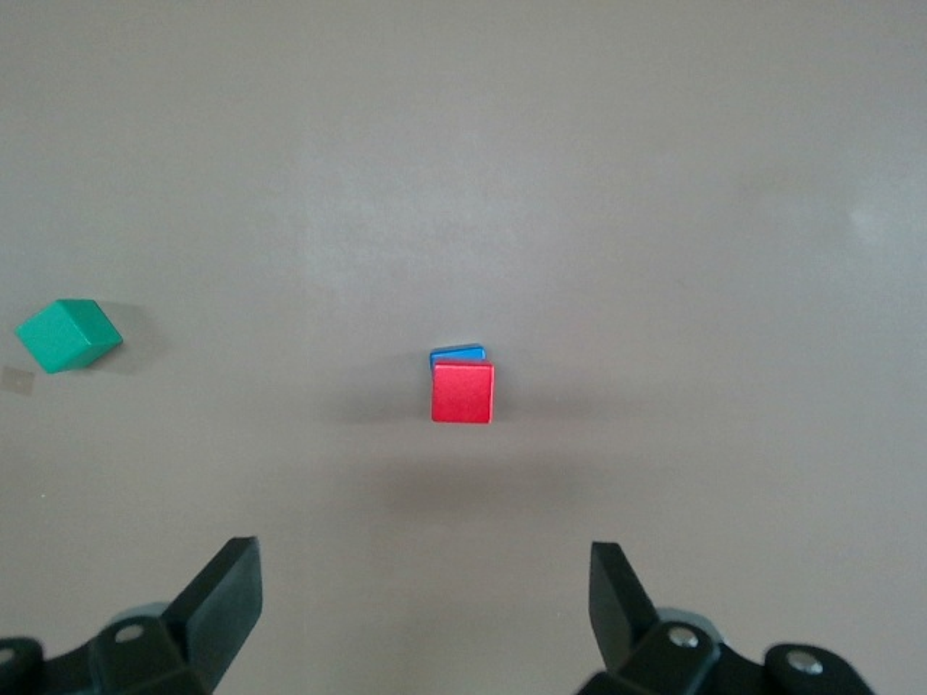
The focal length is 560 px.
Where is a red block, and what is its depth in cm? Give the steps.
Location: (464, 391)
Edge pixels: (462, 361), (462, 423)
Size in pixels = 423 − 361 = 62 px
Actual size ≈ 5.1 cm
Depth = focal length × actual size ÷ size in pixels = 560 × 5.1 ÷ 62 = 46.1 cm
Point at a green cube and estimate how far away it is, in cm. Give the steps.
Location: (67, 333)
Edge pixels: (49, 306), (88, 364)
Size in pixels = √((88 − 49)² + (364 − 306)²) = 70 px
Actual size ≈ 6.0 cm
Depth = focal length × actual size ÷ size in pixels = 560 × 6.0 ÷ 70 = 48.0 cm
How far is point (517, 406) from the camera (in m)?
0.560
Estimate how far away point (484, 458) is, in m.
0.564
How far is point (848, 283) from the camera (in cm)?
56.2
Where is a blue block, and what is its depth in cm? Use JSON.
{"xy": [456, 355], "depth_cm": 49.8}
